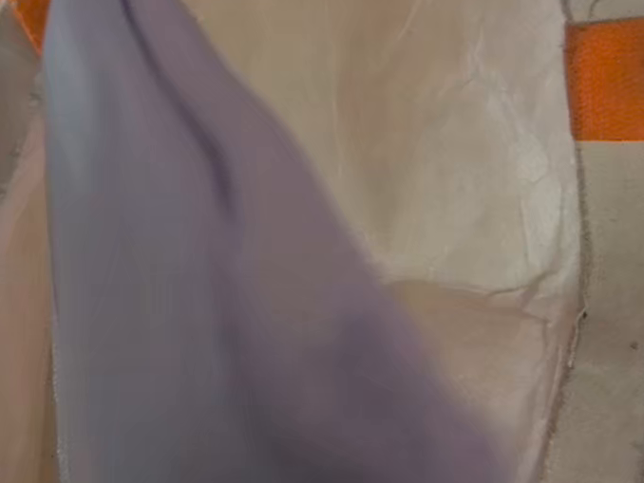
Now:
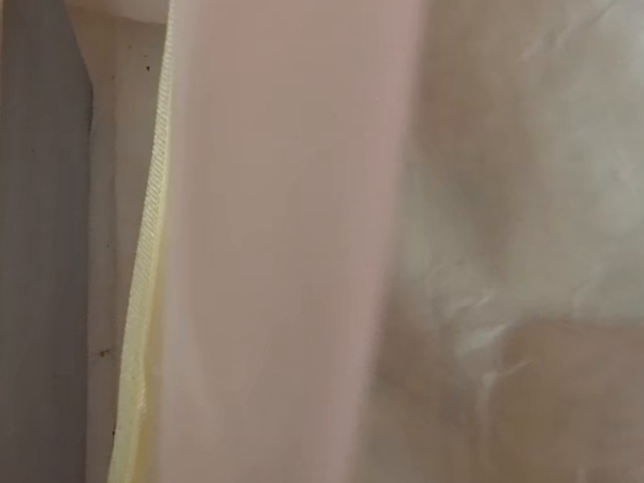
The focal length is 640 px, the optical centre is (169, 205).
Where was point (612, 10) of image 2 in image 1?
[472, 82]
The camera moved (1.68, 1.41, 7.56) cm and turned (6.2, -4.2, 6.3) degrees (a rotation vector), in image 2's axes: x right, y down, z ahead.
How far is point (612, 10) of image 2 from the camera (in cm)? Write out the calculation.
In image 1: (472, 82)
Lens distortion: small, but non-square pixels can throw off triangulation
Depth ~ 15.8 cm
